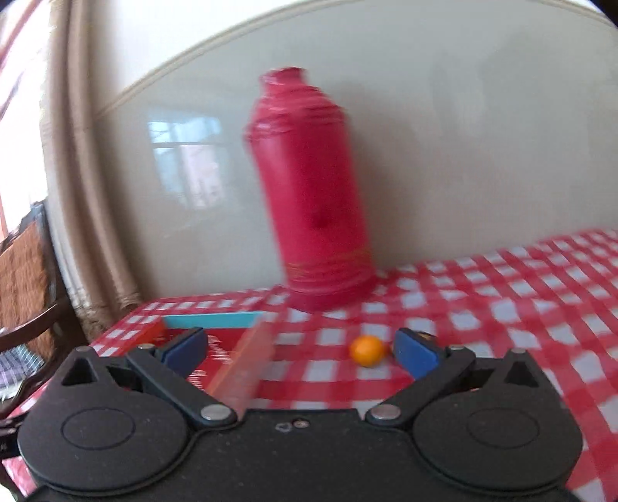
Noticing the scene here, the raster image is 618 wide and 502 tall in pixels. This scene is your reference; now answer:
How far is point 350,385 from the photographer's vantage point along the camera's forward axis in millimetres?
262

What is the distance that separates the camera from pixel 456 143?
0.429m

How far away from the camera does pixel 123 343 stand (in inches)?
17.72

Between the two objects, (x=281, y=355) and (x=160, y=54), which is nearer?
(x=281, y=355)

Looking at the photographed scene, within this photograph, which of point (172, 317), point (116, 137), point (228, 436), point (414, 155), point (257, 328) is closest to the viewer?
point (228, 436)

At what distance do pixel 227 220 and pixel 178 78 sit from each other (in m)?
0.360

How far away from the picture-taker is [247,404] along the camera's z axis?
0.260 m

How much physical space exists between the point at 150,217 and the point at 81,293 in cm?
28.1

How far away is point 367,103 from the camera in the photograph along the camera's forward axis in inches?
17.67

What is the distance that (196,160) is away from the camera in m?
0.566

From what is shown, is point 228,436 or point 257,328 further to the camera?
point 257,328

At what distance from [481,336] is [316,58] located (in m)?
0.522

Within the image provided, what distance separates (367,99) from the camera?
17.55 inches

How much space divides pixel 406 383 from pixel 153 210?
0.655m

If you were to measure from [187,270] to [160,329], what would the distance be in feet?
1.010

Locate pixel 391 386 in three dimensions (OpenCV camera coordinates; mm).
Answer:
(84, 118, 245)

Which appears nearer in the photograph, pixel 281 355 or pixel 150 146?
pixel 281 355

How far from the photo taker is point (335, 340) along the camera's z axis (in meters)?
0.344

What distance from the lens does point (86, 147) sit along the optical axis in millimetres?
544

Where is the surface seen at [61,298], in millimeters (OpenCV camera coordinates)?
(-723, 112, 636)

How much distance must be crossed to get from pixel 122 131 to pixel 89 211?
0.748ft

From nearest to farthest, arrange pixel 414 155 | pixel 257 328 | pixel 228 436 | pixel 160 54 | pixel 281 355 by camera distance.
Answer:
pixel 228 436, pixel 257 328, pixel 281 355, pixel 414 155, pixel 160 54

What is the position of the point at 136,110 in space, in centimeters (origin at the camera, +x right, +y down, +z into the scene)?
(-41.7, -38.0, 56.3)
